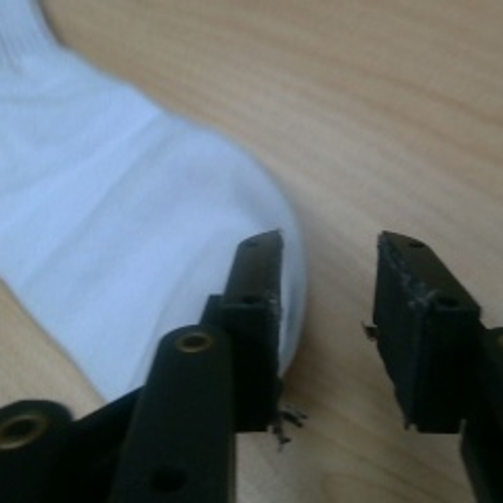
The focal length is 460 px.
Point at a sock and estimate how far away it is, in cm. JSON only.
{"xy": [101, 195], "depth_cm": 16.7}
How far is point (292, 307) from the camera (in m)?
0.142
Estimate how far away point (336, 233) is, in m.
0.156
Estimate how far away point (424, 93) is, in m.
0.176
